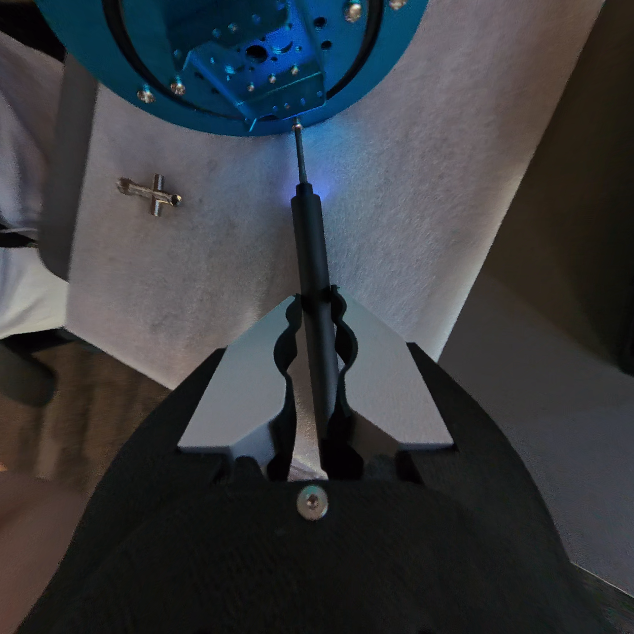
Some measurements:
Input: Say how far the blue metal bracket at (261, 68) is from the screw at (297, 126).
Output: About 39 mm.
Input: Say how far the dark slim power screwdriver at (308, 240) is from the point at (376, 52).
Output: About 80 mm.
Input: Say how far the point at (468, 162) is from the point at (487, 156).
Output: About 8 mm.
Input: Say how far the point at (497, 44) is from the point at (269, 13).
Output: About 114 mm.
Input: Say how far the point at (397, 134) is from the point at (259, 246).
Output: About 98 mm.
